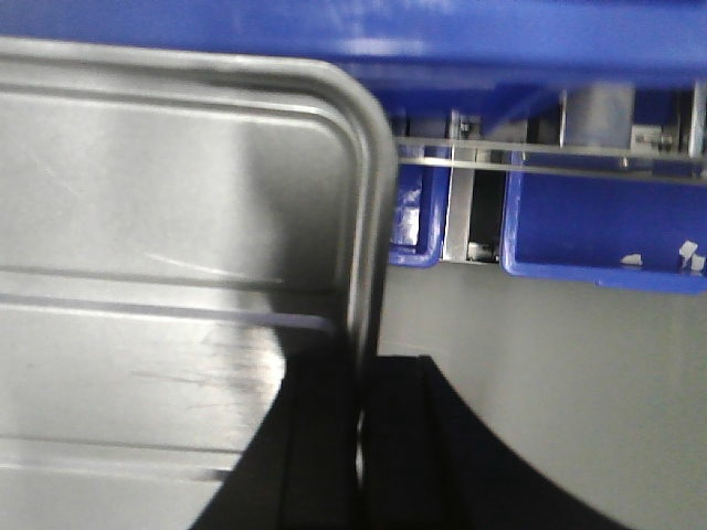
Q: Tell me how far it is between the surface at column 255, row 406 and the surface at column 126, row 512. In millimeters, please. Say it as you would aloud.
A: Forty-six millimetres.
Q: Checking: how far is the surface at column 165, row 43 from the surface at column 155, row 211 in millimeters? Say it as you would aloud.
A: Thirty-five millimetres.
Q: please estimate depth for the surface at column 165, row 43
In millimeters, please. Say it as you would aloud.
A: Ninety-seven millimetres.
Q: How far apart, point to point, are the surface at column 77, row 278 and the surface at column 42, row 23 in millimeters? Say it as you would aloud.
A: Fifty-two millimetres.
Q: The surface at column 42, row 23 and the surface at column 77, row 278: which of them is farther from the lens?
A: The surface at column 77, row 278.
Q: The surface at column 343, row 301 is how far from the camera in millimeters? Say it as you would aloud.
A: One hundred fourteen millimetres.
